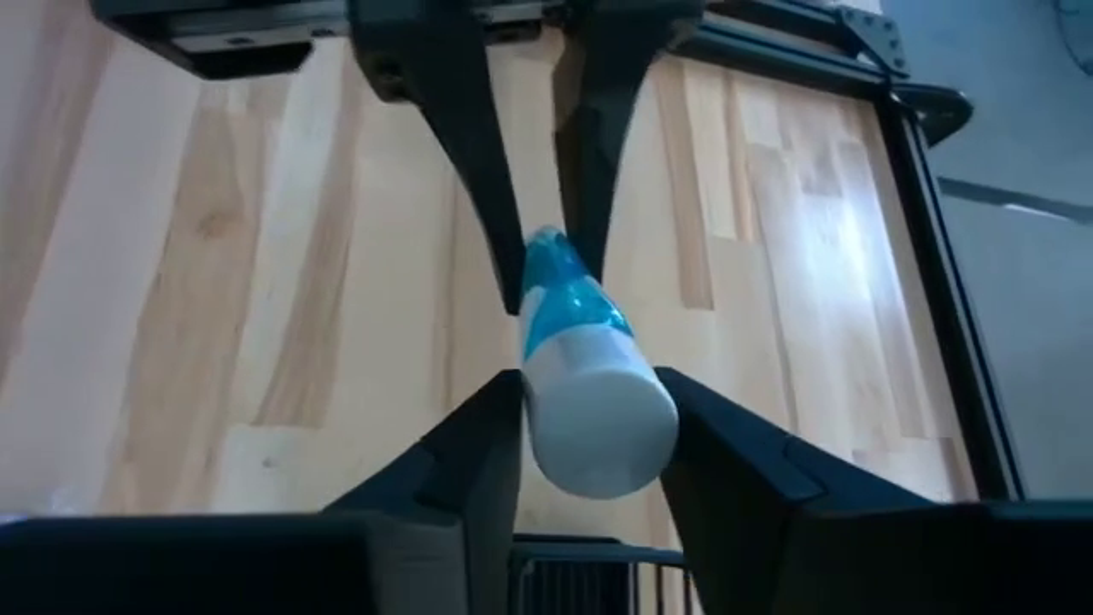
Prompt: Please tell me the depth of the white cap as seen from the camera. Give it in centimeters. Digits only.
Response: 8.5

Prompt: Estimate the white cap's real width, not how big it looks in the image. Give it in centimeters. Digits only.
Response: 2.1

